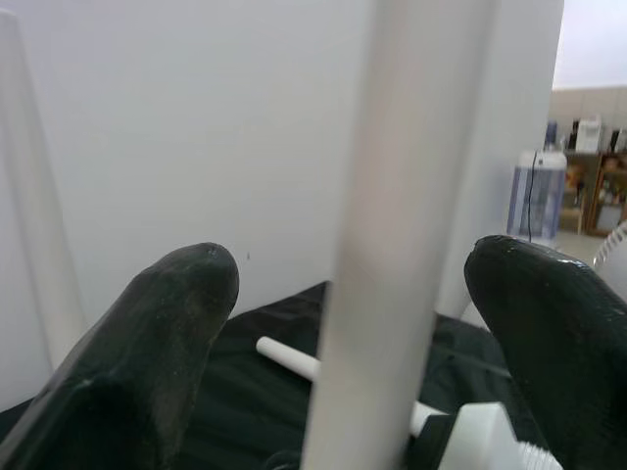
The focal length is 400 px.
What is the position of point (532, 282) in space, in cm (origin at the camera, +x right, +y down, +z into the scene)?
(4.1, 0.9, 7.6)

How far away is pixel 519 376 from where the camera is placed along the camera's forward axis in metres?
0.080

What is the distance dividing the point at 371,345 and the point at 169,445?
51mm

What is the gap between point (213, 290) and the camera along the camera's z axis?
0.082 meters

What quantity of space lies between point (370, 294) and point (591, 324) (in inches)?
1.83

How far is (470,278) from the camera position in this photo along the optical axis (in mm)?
99

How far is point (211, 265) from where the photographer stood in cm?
8.5

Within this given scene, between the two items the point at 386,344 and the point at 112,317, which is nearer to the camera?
the point at 112,317

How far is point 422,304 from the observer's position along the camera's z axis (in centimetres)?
9.7

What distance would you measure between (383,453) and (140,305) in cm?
7.7

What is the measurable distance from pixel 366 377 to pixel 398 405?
1.1cm

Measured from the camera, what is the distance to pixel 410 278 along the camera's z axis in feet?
0.316

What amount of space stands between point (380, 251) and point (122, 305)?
5.7 centimetres

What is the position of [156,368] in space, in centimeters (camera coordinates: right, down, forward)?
(-2.5, 2.1, 6.1)

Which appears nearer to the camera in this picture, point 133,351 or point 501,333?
point 133,351

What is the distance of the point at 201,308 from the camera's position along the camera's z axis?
0.250 feet

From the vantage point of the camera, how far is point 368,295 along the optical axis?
98 mm

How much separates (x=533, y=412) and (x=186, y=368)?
0.067 meters

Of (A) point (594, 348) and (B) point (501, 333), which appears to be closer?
(A) point (594, 348)

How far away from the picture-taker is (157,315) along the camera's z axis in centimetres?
6.5

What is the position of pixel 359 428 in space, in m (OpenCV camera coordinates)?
(0.011, 0.051, 0.105)
